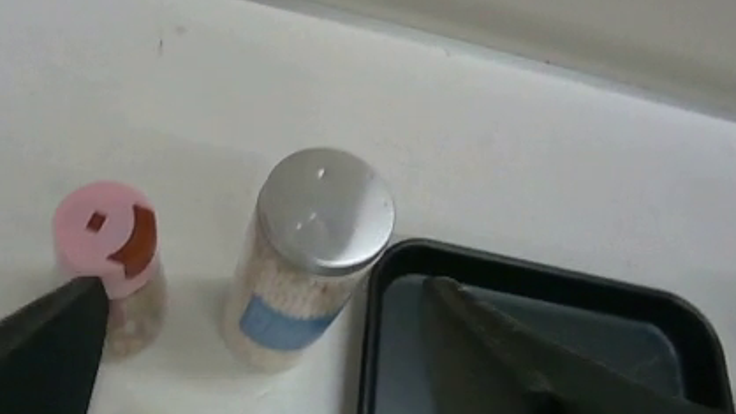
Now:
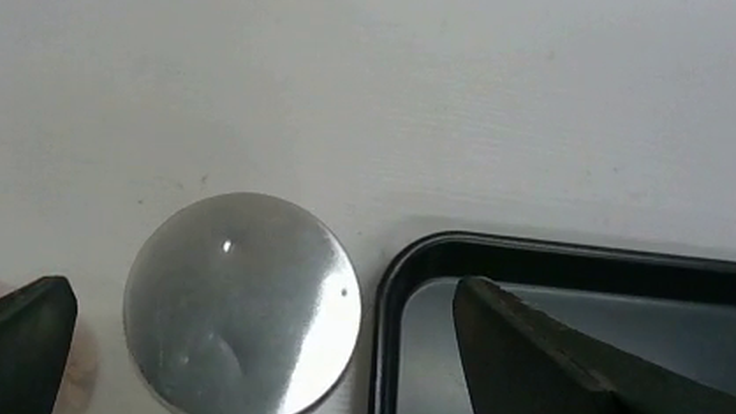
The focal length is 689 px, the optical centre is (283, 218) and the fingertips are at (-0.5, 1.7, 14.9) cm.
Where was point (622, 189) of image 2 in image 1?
[536, 229]
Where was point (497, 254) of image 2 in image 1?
[451, 260]
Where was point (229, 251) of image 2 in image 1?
[324, 176]
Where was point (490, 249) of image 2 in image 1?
[447, 255]
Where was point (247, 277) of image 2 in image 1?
[334, 190]
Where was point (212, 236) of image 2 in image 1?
[314, 167]
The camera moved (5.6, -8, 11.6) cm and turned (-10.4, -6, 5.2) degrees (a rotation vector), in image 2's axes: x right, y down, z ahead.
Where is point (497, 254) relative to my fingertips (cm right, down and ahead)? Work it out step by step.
In image 1: (451, 260)
Lens distortion: small
Corrected for the turn = (451, 260) rotated by (10.4, 6, -5.2) degrees = (529, 114)
Shift in y = 114 - 254 = -140 px
Pixels from centre = 114 - 218 = -104 px
Depth = (focal length × move down - pixels from centre × move ahead) / shift = (689 × (-8) - (-104) × 11.6) / (-140) = (-5512 - (-1206.4)) / (-140) = -4305.6 / (-140) = 30.8 cm
Right of the camera = (x - centre x) × depth / focal length = (497 - 283) × 30.8 / 689 = 9.6 cm
Down from the camera = (y - centre y) × depth / focal length = (254 - 218) × 30.8 / 689 = 1.6 cm
Offset = (right, down, depth) - fingertips = (9.6, 1.6, 30.8) - (-0.5, 1.7, 14.9) = (10.1, -0.1, 15.9) cm
Is that point where the fingertips would close? no
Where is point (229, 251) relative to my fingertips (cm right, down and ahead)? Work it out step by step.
In image 1: (324, 176)
Lens distortion: small
Corrected for the turn = (324, 176) rotated by (10.4, 6, -5.2) degrees = (389, 39)
Shift in y = 39 - 251 = -212 px
Pixels from centre = 39 - 218 = -179 px
Depth = (focal length × move down - pixels from centre × move ahead) / shift = (689 × (-8) - (-179) × 11.6) / (-212) = (-5512 - (-2076.4)) / (-212) = -3435.6 / (-212) = 16.2 cm
Right of the camera = (x - centre x) × depth / focal length = (229 - 283) × 16.2 / 689 = -1.3 cm
Down from the camera = (y - centre y) × depth / focal length = (251 - 218) × 16.2 / 689 = 0.8 cm
Offset = (right, down, depth) - fingertips = (-1.3, 0.8, 16.2) - (-0.5, 1.7, 14.9) = (-0.8, -0.9, 1.3) cm
Is that point where the fingertips would close? maybe
